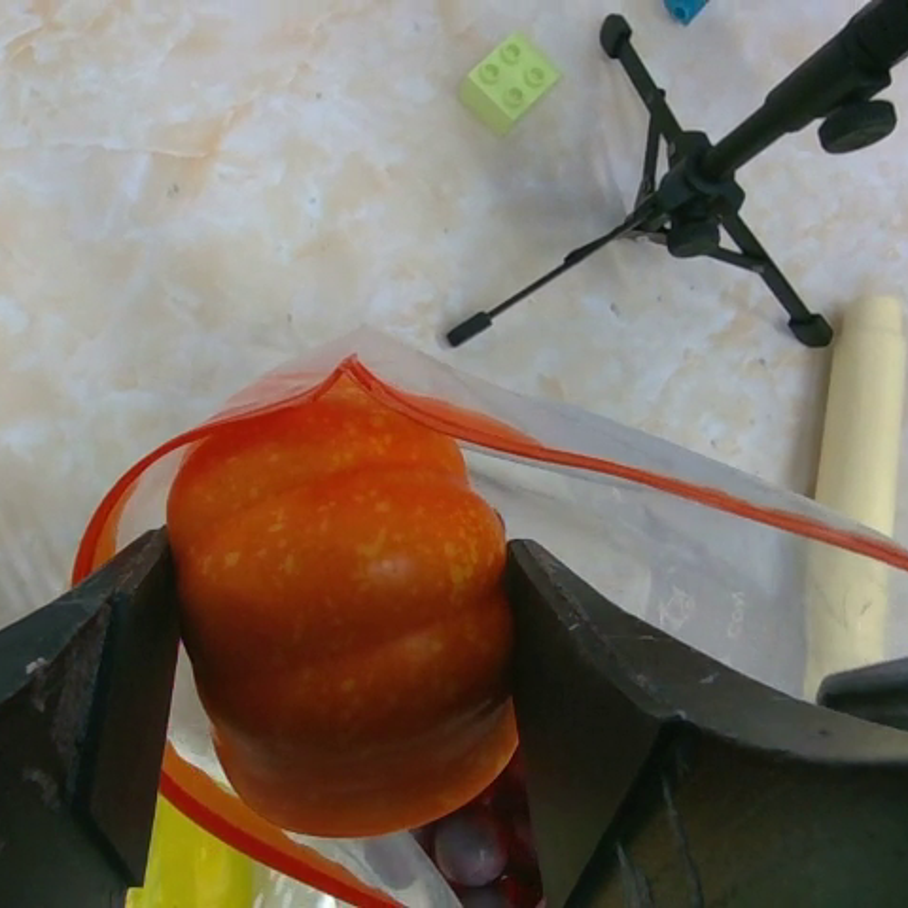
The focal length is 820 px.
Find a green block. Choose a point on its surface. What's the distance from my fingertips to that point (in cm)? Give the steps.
Where the fingertips would meet: pixel (340, 560), depth ≈ 14.9 cm
Green block: pixel (513, 76), depth ≈ 39.6 cm
Forward = object depth - fingertip depth = 39.6 - 14.9 = 24.7 cm
Right of the fingertips ≈ 8.4 cm
Down from the fingertips ≈ -20.3 cm
Straight-line distance = √(forward² + right² + down²) = √(24.7² + 8.4² + (-20.3)²) = 33.1 cm
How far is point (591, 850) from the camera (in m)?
0.094
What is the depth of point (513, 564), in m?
0.132
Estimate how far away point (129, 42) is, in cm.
38.8
